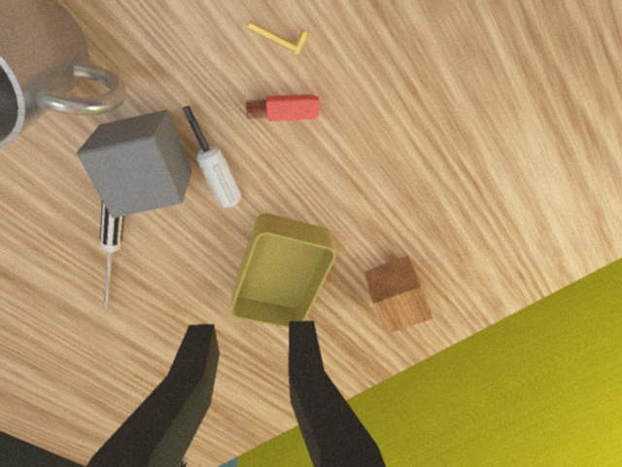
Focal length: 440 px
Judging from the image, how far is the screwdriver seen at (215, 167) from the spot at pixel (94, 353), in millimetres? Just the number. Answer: 273
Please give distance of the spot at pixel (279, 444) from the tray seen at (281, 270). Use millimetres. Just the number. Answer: 519
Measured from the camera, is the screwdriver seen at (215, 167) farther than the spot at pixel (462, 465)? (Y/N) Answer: N
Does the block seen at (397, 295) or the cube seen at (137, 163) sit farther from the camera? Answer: block
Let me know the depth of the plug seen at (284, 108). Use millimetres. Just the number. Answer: 322
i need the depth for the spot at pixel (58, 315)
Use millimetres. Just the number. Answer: 435
